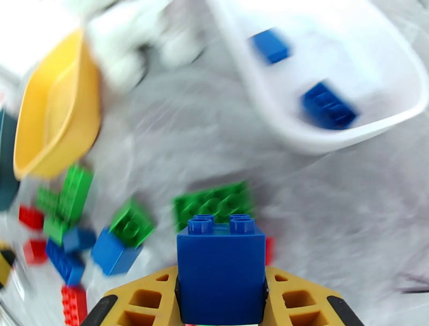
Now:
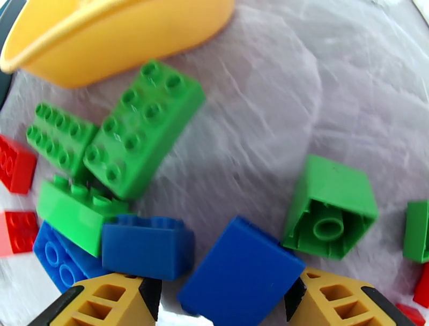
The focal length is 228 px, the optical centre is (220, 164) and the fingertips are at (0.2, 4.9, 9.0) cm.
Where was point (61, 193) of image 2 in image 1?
[51, 224]
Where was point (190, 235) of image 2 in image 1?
[87, 231]
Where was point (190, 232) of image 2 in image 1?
[87, 230]
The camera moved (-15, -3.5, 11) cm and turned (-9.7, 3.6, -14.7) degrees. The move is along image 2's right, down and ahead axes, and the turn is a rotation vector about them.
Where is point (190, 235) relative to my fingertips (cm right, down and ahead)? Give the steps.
Match in image 1: (87, 231)
Lens distortion: too large to triangulate
Depth by eye ≈ 9.8 cm
Right of the camera ≈ -1.3 cm
Down from the camera ≈ 3.2 cm
From the fingertips = (right, down, depth) − fingertips = (-1.3, 3.2, 9.8) − (0.2, 4.9, 9.0) = (-1.5, -1.7, 0.8) cm
Is that point where the fingertips would close? maybe
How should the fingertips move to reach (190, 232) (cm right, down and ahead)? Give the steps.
Match in image 1: (87, 230)
Lens distortion: too large to triangulate
Depth by eye ≈ 9.7 cm
Right of the camera = (x − centre x) × depth / focal length = (190 − 220) × 9.7 / 228 = -1.3 cm
Down from the camera = (y − centre y) × depth / focal length = (232 − 164) × 9.7 / 228 = 2.9 cm
From the fingertips = (right, down, depth) − fingertips = (-1.3, 2.9, 9.7) − (0.2, 4.9, 9.0) = (-1.5, -2.0, 0.7) cm
Is that point where the fingertips would close? maybe
